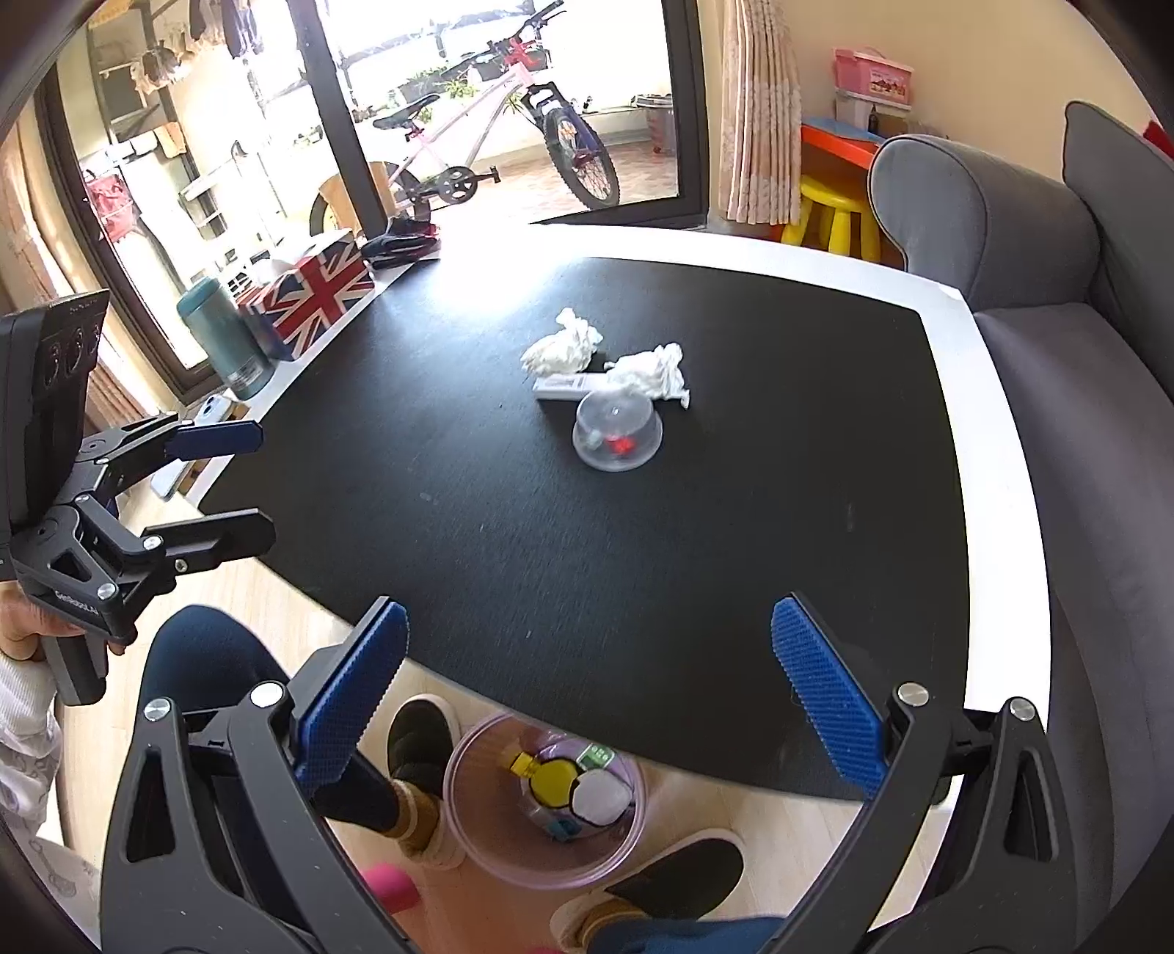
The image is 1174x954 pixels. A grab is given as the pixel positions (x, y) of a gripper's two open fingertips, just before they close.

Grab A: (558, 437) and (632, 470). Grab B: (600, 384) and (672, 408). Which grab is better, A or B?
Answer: B

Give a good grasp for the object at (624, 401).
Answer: [[592, 387], [680, 440]]

